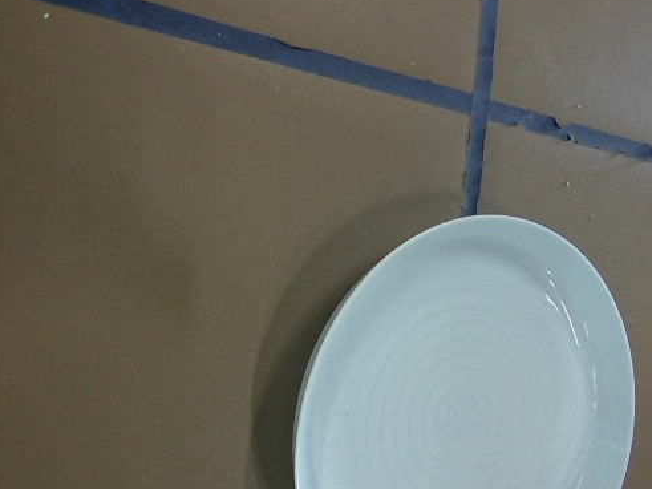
How far away from the viewer does the spot at pixel [296, 273] sit? I need it in inches. Round it. Use a full sentence. Looking through the camera, the spot at pixel [296, 273] is about 10 inches away.
So how far away from us is the spot at pixel [237, 251] in this picture? I need it in inches. Round it. Use a full sentence. The distance between the lens and the spot at pixel [237, 251] is 9 inches.
From the spot at pixel [296, 273], how far is the spot at pixel [626, 416]? I need it in inches. Round it. Use a full sentence. A string stretched from the spot at pixel [296, 273] to the spot at pixel [626, 416] would measure 8 inches.
Guess how far the spot at pixel [88, 431] is from the lens. I need it in inches. Round it. Tell me briefly. The spot at pixel [88, 431] sits 8 inches from the camera.
Give the depth of the spot at pixel [76, 453] relative to the camera. I need it in inches. Round it. Use a full sentence. The photo places the spot at pixel [76, 453] at a depth of 8 inches.
